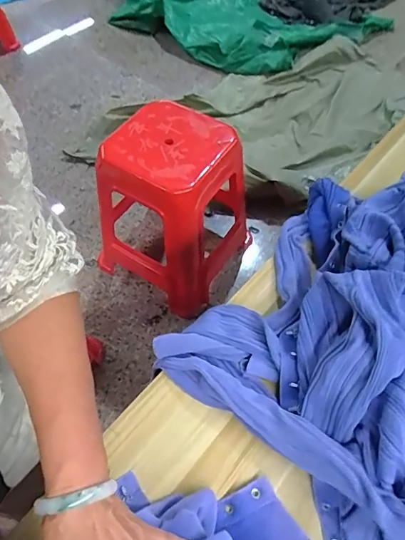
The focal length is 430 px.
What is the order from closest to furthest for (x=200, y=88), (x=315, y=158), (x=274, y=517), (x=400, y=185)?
(x=274, y=517) < (x=400, y=185) < (x=315, y=158) < (x=200, y=88)

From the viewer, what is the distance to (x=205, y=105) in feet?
6.39

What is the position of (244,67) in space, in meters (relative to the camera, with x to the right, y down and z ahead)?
(0.220, -1.071, 2.263)

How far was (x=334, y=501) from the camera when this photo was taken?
1.565 ft

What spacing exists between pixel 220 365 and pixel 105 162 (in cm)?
75.0

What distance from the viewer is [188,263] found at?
4.136 feet

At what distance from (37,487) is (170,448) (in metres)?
0.25

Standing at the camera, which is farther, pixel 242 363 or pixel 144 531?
pixel 242 363

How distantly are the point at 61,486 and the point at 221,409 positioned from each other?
23.5 cm

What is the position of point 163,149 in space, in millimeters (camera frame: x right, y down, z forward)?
(-102, -314, 1122)

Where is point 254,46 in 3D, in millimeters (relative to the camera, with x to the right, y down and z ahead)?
(263, -1120, 2148)

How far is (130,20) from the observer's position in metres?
2.24

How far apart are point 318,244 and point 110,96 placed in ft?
5.46

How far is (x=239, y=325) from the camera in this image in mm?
593

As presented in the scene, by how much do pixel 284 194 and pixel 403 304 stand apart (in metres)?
1.11

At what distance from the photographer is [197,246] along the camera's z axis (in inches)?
49.64

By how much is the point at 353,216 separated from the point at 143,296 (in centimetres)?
95.5

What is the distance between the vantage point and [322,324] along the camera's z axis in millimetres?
551

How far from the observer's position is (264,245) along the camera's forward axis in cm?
160.0

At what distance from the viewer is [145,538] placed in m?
0.38

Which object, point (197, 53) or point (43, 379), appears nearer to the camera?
point (43, 379)

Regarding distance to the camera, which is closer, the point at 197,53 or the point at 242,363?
the point at 242,363

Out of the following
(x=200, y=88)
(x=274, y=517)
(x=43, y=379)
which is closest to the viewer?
(x=43, y=379)
